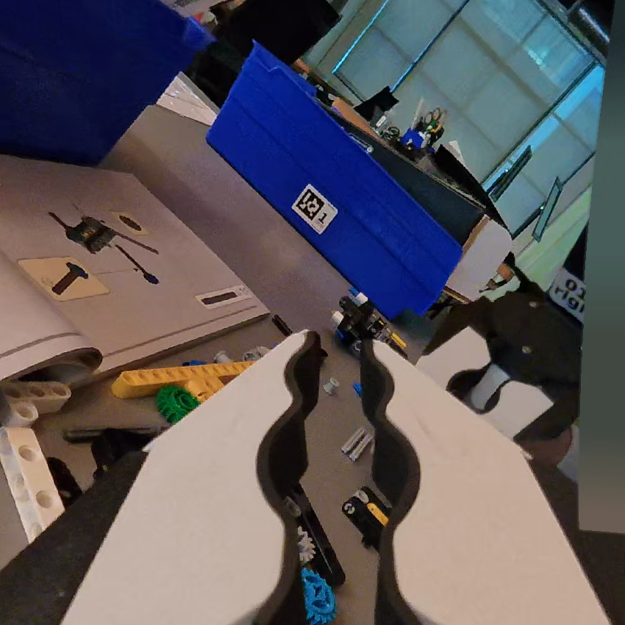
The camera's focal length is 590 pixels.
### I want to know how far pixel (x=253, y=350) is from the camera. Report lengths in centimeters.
approximately 32.9 cm

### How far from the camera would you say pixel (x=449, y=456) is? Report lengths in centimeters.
approximately 9.1 cm

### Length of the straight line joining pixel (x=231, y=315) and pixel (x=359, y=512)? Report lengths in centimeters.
approximately 13.8 cm

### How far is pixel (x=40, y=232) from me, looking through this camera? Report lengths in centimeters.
approximately 27.7 cm

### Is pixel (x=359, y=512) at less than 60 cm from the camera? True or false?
true

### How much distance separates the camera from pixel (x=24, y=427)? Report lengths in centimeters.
approximately 17.4 cm

